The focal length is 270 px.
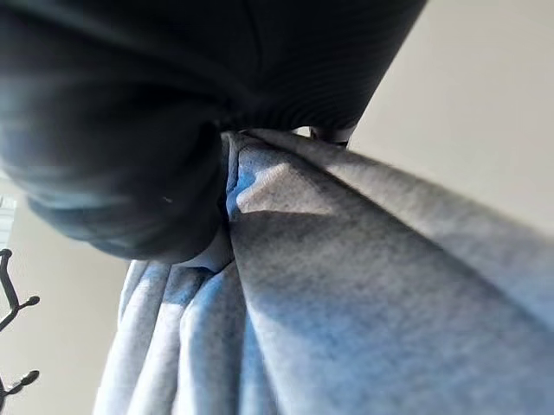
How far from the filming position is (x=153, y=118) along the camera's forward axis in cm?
6.5

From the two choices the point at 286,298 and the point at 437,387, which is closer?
the point at 437,387

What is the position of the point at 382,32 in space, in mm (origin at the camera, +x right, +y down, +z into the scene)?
(30, -49, 70)

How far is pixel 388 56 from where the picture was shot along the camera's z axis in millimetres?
79

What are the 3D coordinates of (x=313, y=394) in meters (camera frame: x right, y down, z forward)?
(0.014, 0.047, 0.075)

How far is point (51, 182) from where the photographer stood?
0.222 feet

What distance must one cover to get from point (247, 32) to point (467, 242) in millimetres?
81

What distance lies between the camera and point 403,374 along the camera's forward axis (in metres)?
0.071

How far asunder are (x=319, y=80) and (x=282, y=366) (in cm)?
8.8

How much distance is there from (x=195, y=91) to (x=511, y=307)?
0.316 feet

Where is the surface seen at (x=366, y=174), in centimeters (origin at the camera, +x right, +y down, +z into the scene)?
(3.6, -1.7, 9.7)

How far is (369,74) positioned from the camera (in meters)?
0.084

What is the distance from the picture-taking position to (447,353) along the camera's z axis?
70mm

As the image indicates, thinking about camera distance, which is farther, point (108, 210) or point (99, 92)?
point (108, 210)

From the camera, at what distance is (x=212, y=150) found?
0.280 ft

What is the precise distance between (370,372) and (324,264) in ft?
0.113

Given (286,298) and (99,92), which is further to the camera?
(286,298)

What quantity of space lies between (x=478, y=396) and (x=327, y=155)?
3.28 inches

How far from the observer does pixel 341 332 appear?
0.272ft

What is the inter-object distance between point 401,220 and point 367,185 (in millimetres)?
17

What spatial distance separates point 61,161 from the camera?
6.3 centimetres
